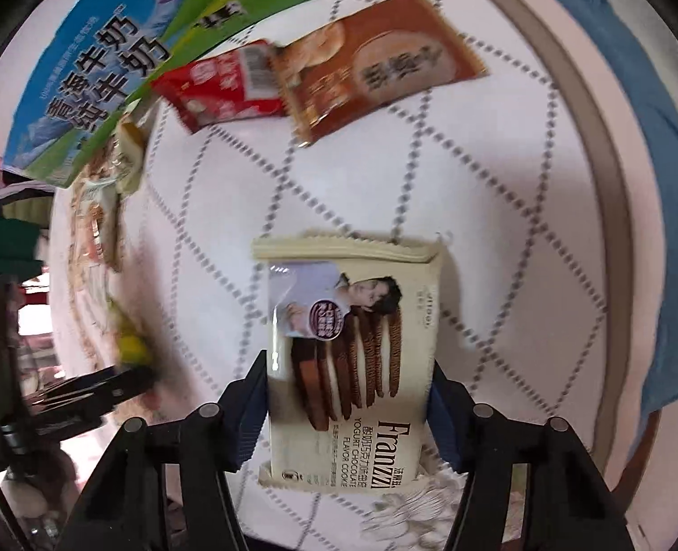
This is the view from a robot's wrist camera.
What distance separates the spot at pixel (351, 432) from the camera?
0.079 m
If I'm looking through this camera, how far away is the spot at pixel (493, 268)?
0.092 m
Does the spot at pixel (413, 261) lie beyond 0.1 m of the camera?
no
